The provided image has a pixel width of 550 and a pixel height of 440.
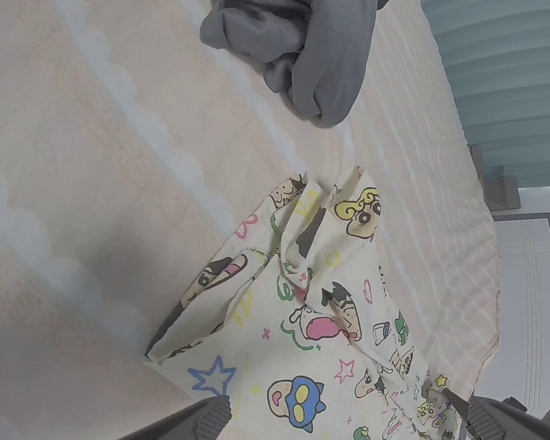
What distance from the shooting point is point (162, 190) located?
134 millimetres

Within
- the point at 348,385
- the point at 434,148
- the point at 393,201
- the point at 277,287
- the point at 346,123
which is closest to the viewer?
the point at 277,287

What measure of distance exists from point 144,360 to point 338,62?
21.4 centimetres

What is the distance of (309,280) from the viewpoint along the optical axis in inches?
5.99

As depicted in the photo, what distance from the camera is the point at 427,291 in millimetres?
371

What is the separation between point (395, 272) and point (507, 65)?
1.50 metres

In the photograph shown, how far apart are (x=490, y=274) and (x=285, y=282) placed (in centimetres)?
88.7

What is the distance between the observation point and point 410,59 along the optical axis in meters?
0.50

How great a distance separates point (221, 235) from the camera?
150mm

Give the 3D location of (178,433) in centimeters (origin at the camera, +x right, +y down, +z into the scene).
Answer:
(-3.3, 5.9, 5.9)

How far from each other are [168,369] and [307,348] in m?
0.10

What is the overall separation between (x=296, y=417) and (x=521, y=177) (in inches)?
79.39

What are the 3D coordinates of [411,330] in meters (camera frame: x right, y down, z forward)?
(0.201, 0.164, 0.318)

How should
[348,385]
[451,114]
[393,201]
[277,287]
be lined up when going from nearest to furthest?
[277,287], [348,385], [393,201], [451,114]

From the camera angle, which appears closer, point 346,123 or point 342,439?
point 342,439

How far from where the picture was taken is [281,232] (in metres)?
0.18

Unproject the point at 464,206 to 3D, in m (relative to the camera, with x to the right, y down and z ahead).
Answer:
(0.636, -0.075, 0.726)

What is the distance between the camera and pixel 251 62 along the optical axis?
0.19 metres

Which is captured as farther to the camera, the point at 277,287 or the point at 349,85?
the point at 349,85

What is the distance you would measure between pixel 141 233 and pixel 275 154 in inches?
4.18

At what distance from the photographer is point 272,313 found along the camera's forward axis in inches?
5.96

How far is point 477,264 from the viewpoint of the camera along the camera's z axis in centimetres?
65.3
